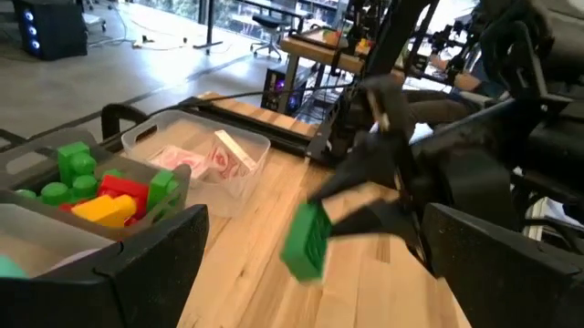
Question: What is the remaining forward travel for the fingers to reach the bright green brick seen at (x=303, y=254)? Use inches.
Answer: 3.2 inches

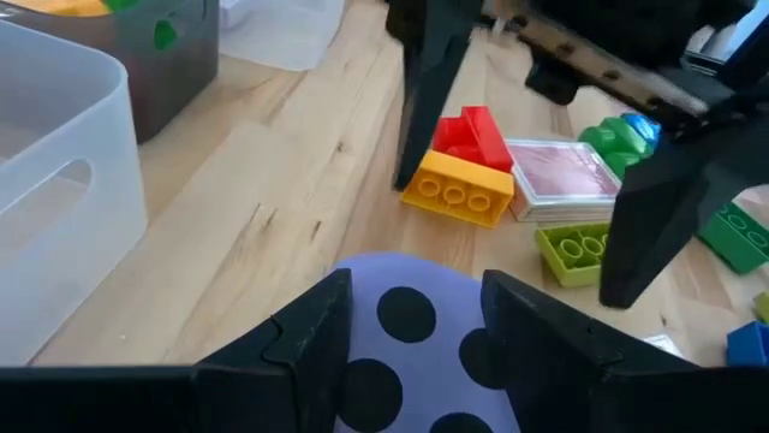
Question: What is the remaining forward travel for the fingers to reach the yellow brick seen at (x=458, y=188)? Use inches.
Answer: 5.2 inches

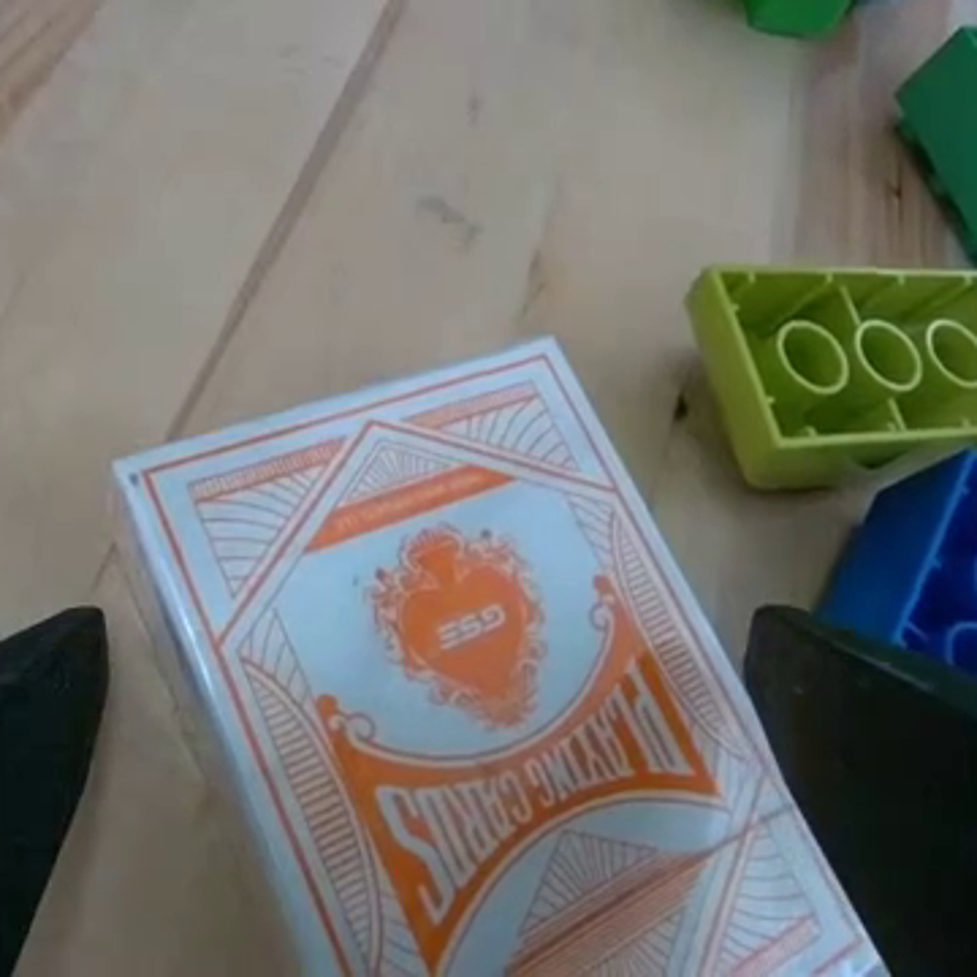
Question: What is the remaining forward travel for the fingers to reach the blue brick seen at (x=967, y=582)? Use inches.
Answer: 0.8 inches

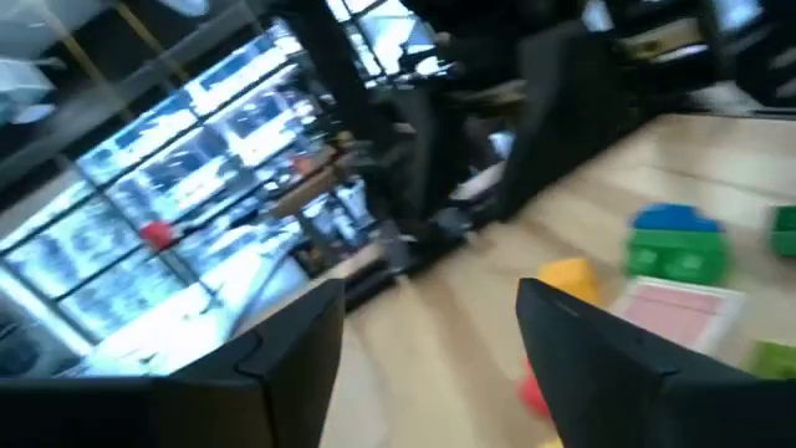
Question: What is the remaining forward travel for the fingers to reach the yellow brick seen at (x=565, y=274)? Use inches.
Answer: 8.1 inches

